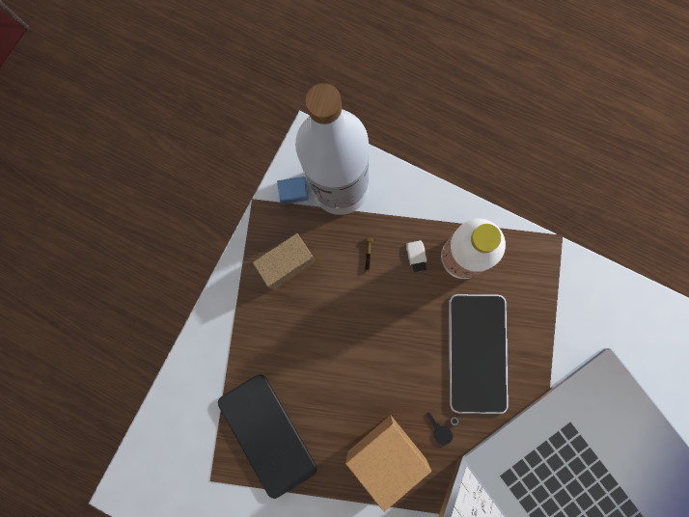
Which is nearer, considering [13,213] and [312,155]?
[312,155]

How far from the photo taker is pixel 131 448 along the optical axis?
2.525ft

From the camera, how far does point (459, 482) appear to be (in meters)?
0.682

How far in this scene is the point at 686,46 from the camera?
1.773 meters

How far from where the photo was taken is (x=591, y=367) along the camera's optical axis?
745 millimetres

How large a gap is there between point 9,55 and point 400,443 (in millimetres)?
1830

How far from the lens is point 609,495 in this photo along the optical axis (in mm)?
725

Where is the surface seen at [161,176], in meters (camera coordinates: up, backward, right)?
(0.246, -1.791, -0.551)

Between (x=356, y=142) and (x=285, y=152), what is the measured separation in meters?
0.242

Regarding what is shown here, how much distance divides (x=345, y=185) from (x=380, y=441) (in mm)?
296

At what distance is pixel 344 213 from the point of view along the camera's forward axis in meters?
0.789

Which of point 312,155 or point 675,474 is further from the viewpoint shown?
point 675,474

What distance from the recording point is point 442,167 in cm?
175.8

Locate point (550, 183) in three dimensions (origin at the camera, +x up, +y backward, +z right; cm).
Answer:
(22.0, -173.8, 60.5)

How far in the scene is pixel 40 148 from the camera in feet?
5.966

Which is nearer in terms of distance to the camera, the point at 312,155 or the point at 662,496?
the point at 312,155

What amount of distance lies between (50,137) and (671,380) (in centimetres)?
177.5
